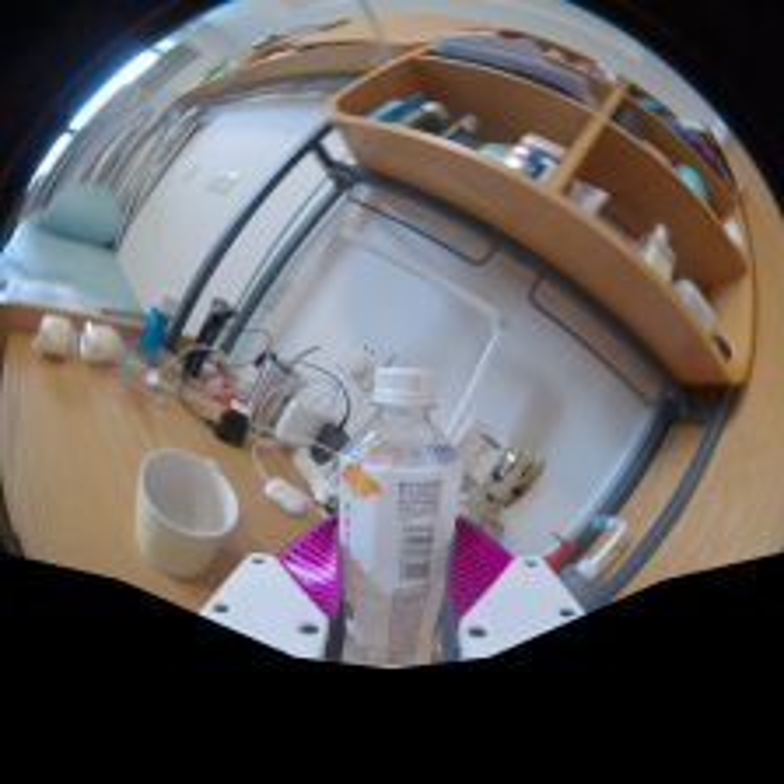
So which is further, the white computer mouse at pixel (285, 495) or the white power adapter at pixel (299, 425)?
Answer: white power adapter
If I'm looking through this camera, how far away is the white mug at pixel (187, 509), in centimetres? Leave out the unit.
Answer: 21.4
